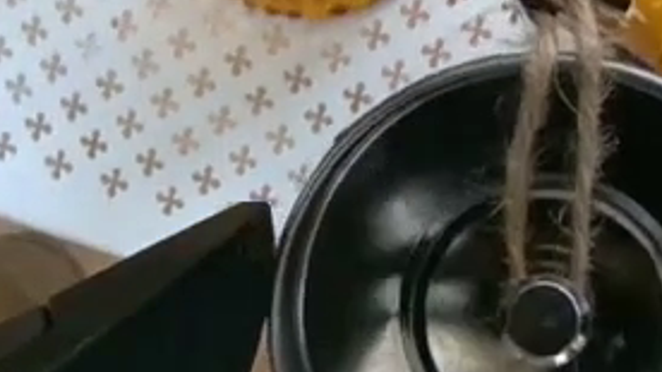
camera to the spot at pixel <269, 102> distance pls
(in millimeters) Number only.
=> 206
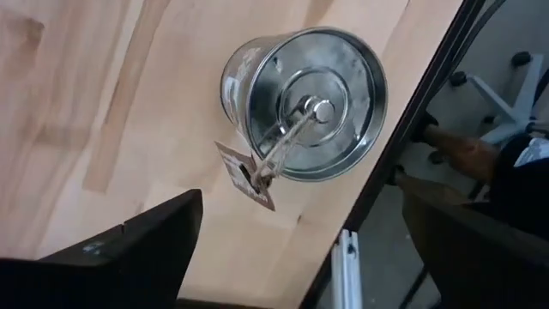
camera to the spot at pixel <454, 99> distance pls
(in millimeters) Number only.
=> 952
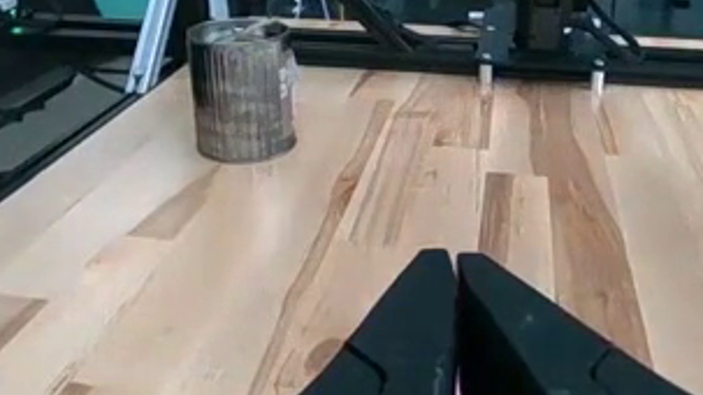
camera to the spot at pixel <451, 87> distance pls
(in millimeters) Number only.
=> 711
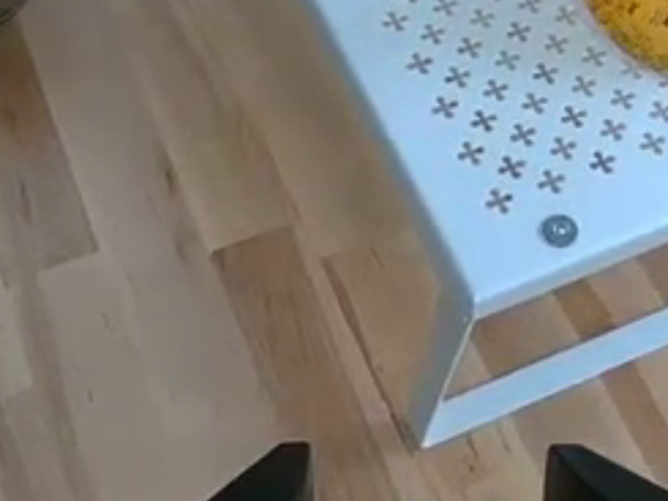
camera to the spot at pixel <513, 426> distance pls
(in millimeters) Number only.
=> 366
